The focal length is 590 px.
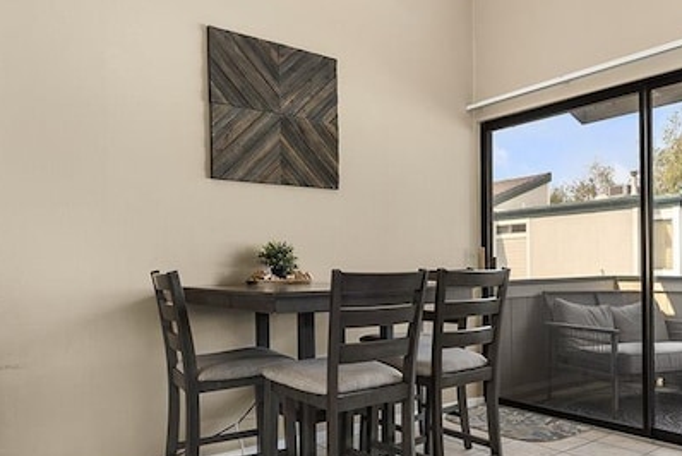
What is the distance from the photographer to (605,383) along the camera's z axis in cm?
345

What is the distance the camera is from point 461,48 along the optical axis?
4.28 metres

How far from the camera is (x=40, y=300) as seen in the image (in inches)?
106

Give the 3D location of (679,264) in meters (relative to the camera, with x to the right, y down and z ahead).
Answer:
(1.89, 0.20, 3.10)

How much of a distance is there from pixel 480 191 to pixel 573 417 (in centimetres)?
172

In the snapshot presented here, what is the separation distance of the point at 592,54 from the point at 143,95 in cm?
255

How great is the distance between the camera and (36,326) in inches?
106

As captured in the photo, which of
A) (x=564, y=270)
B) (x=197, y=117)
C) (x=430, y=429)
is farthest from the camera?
(x=564, y=270)

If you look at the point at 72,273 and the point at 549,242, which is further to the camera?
the point at 549,242

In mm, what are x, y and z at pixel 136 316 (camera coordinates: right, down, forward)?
(-966, 427, 2912)

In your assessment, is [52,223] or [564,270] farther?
[564,270]

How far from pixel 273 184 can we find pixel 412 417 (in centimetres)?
164

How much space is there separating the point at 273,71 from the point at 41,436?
2.11 meters

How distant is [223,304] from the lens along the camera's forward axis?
98.4 inches

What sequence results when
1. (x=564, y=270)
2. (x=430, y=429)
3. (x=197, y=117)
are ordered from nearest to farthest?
1. (x=430, y=429)
2. (x=197, y=117)
3. (x=564, y=270)

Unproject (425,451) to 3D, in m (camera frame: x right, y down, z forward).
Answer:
(0.41, 1.09, 2.78)

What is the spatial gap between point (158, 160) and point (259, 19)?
3.21 ft

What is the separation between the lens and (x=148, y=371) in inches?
116

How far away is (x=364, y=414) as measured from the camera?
256 centimetres

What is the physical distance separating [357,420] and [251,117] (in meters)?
1.83

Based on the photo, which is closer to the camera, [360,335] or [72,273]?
[72,273]

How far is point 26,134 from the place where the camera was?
2.71 metres

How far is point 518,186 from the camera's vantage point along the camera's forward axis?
413 cm
